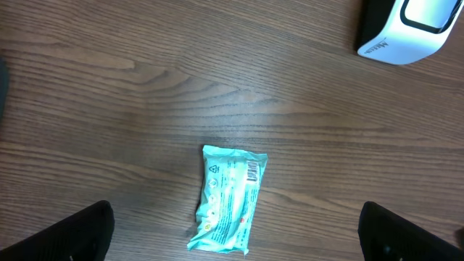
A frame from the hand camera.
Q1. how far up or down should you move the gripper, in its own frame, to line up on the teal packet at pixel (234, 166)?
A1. down by 9.2 cm

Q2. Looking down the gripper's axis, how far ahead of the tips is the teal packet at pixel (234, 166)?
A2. 16.8 cm

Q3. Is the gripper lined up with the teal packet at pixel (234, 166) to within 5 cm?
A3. no

